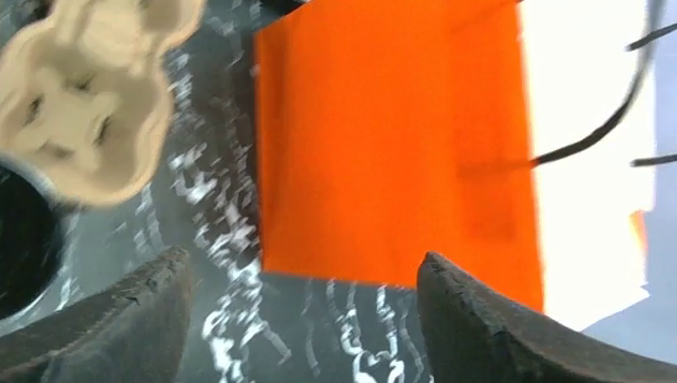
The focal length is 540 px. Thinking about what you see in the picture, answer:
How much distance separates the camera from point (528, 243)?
26.3 cm

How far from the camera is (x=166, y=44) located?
35.6cm

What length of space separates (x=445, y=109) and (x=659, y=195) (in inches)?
21.52

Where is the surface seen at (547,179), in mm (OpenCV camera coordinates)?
(101, -6, 265)

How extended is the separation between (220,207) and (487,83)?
9.80 inches

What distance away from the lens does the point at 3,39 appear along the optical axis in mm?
341

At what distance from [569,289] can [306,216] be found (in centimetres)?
19.6

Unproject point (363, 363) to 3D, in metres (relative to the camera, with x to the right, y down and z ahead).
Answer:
(0.025, 0.172, 0.536)

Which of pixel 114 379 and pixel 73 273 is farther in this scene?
pixel 73 273

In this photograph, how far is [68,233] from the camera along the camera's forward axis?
0.365 meters

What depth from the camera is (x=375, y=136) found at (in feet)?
1.135

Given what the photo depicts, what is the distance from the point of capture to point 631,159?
33.1 cm

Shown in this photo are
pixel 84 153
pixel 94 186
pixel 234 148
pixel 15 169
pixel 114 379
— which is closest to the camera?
pixel 114 379

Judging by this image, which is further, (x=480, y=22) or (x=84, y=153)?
(x=84, y=153)

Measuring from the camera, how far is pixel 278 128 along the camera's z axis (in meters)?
0.437

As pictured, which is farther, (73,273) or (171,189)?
(171,189)

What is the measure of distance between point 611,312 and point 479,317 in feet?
0.829

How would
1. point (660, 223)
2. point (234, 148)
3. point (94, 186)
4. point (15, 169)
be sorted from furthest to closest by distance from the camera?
point (660, 223) > point (234, 148) > point (94, 186) > point (15, 169)

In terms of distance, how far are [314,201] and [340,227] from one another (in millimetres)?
34

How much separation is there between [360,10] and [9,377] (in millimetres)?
327

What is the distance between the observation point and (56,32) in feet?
1.036

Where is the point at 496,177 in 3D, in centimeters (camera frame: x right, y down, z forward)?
(7.9, -0.7, 27.4)

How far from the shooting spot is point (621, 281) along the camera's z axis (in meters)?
0.318
